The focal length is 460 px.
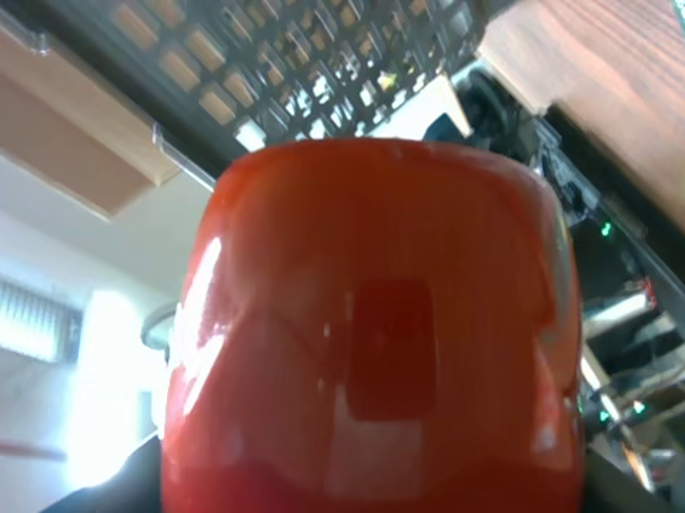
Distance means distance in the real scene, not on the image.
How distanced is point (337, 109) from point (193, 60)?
113mm

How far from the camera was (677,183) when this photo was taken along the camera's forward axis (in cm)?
27.4

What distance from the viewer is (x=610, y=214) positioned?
343 millimetres

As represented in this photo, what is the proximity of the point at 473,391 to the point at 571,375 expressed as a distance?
18 mm

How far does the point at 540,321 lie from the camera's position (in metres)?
0.067

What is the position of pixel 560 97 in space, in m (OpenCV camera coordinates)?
(0.191, -0.139, 0.394)

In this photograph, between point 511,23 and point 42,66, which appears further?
point 42,66

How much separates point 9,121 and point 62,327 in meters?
1.787

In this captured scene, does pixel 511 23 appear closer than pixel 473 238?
No

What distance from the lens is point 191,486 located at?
6.4 cm

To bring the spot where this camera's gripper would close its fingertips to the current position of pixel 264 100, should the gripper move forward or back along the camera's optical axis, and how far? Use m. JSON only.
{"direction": "forward", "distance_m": 0.246}

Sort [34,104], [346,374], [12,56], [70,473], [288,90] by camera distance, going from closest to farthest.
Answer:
[346,374]
[288,90]
[12,56]
[34,104]
[70,473]

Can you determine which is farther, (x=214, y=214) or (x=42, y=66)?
(x=42, y=66)

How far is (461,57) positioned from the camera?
37.8cm

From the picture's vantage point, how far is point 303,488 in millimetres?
61

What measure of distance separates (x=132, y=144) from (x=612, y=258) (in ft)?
2.602

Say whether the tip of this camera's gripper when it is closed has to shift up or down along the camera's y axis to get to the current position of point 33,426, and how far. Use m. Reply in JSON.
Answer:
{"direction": "down", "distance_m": 0.706}

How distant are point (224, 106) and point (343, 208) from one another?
0.964ft

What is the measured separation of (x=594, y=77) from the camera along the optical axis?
1.002ft

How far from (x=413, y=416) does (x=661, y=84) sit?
0.259 meters

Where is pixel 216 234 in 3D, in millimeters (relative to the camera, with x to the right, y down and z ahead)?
(-20, -3, 73)

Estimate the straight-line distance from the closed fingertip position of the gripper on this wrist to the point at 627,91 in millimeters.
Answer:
281

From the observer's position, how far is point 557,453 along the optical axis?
0.064 m

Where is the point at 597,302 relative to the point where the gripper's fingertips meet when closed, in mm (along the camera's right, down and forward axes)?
(185, 0, 240)

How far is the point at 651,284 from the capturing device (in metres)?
0.319

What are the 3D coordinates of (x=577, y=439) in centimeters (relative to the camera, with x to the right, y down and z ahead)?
(3.5, 2.7, 6.7)

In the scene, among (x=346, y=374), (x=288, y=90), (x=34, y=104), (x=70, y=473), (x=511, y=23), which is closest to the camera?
(x=346, y=374)
